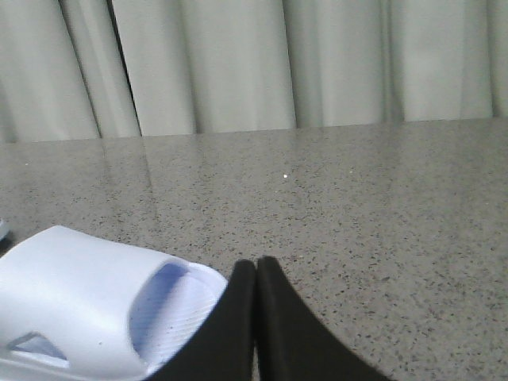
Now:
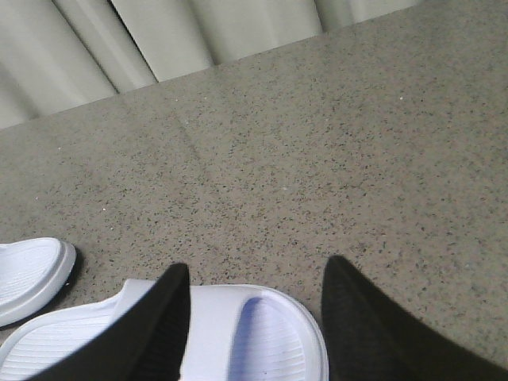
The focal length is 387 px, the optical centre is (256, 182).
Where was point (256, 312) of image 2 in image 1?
[179, 284]
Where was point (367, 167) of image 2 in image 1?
[311, 208]
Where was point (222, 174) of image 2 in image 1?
[179, 198]
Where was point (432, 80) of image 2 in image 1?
[379, 165]
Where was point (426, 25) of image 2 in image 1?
[380, 135]
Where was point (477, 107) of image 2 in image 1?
[411, 184]
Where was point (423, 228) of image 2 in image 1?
[351, 252]
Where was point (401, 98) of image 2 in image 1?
[350, 172]
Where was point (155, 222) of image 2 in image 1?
[100, 222]
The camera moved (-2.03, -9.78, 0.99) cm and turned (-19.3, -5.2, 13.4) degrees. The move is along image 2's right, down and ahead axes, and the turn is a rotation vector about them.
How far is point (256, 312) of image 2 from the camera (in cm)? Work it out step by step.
Same point in image 1: (179, 284)
Lens distortion: small
Corrected for the turn = (179, 284) rotated by (19.3, 5.2, -13.4) degrees = (227, 162)
Shift in y = 162 − 312 = -150 px
Pixels from centre = 162 − 182 = -20 px
Depth = (focal length × move down − pixels from centre × move ahead) ÷ shift = (387 × (-9.78) − (-20) × 0.99) ÷ (-150) = (-3784.86 − (-19.8)) ÷ (-150) = -3765.06 ÷ (-150) = 25.1 cm
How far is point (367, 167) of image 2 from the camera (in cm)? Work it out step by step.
Same point in image 1: (311, 208)
Lens distortion: small
Corrected for the turn = (311, 208) rotated by (19.3, 5.2, -13.4) degrees = (339, 56)
Shift in y = 56 − 167 = -111 px
Pixels from centre = 56 − 182 = -126 px
Depth = (focal length × move down − pixels from centre × move ahead) ÷ shift = (387 × (-9.78) − (-126) × 0.99) ÷ (-111) = (-3784.86 − (-124.74)) ÷ (-111) = -3660.12 ÷ (-111) = 33.0 cm
